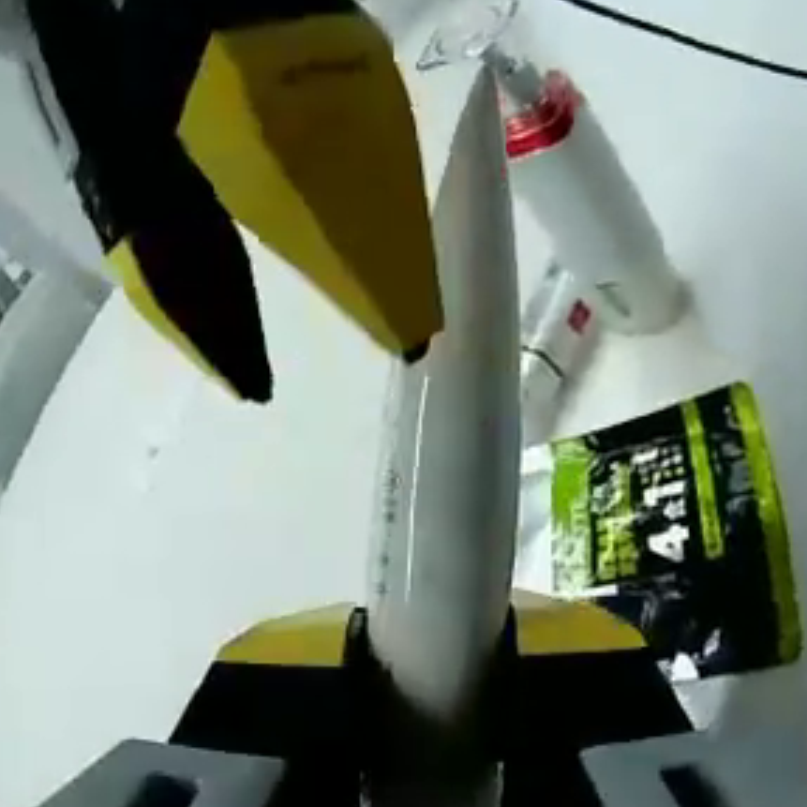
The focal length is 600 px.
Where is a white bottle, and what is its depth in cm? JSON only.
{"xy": [569, 178], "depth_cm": 21.1}
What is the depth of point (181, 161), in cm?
11.8
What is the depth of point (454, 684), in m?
0.084
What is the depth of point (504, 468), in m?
0.097
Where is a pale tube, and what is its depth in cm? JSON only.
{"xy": [445, 521], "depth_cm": 9.2}
